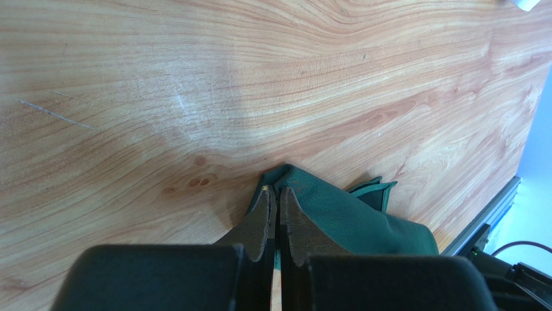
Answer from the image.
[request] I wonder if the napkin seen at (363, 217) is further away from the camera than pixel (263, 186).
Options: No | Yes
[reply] Yes
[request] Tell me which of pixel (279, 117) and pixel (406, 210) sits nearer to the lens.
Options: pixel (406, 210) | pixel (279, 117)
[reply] pixel (279, 117)
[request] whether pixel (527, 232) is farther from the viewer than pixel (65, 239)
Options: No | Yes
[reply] Yes
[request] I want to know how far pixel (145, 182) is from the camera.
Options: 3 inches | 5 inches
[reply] 5 inches
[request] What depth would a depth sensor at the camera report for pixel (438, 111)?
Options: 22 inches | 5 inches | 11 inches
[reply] 11 inches
